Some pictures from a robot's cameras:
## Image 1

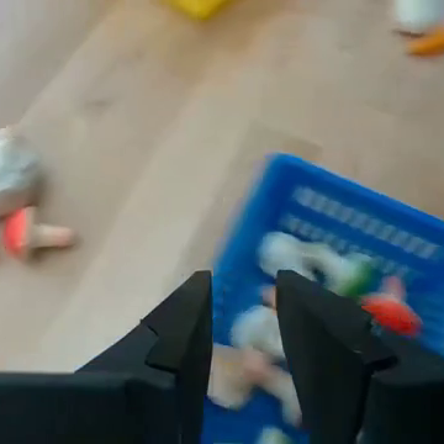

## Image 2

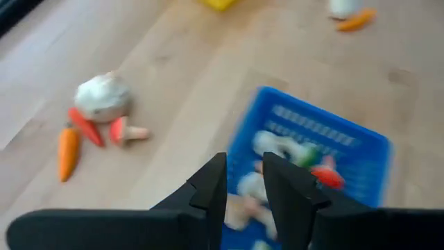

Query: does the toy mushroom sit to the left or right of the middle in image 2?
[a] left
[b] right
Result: a
